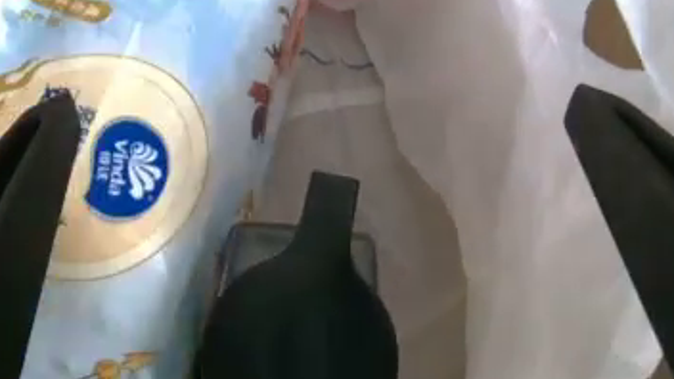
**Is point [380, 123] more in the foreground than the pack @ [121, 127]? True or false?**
false

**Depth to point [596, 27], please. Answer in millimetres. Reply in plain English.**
Point [596, 27] is at a depth of 301 mm.

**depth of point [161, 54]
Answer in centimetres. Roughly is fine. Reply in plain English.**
The camera is separated from point [161, 54] by 15 cm.

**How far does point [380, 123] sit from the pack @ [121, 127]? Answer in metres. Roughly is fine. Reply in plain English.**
From the pack @ [121, 127] to point [380, 123] it is 0.13 m.

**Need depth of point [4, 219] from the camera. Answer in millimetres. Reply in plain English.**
The camera is separated from point [4, 219] by 81 mm.

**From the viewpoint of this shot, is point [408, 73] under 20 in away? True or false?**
true

